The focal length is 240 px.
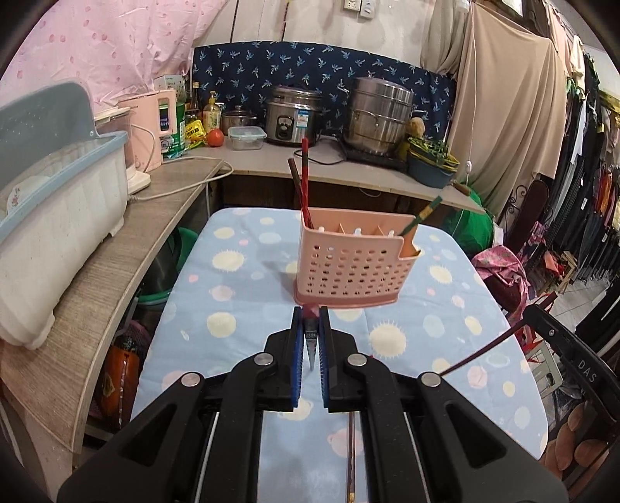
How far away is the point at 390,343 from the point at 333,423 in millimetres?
154

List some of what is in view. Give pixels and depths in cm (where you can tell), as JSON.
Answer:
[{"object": "steel steamer", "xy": [377, 113], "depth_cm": 79.1}, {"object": "rice cooker", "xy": [293, 120], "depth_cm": 86.8}, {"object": "dark red chopstick", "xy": [310, 341]}, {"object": "wooden counter", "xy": [127, 232], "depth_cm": 35.4}, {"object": "pink slotted basket", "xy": [350, 266], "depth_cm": 33.0}, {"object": "brown chopstick", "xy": [294, 173], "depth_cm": 31.3}]

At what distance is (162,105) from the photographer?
1.752ft

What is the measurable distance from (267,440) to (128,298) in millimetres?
265

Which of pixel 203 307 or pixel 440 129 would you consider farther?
pixel 440 129

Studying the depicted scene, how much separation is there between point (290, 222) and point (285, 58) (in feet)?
3.14

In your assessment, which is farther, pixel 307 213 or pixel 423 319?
pixel 423 319

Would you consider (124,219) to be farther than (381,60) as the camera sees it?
No

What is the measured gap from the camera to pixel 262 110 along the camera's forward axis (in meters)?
1.09

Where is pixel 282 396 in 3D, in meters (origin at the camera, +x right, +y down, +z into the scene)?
(-0.009, 0.046, 0.064)

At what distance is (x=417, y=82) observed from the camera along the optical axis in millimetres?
964

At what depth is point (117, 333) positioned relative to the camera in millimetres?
436

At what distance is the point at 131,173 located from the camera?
18.32 inches

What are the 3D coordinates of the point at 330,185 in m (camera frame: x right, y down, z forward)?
(0.071, -0.238, 0.845)

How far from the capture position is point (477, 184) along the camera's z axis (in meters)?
1.22

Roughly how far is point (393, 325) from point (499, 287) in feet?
3.22

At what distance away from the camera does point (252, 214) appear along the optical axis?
57.1cm

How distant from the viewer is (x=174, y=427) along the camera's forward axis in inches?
1.65
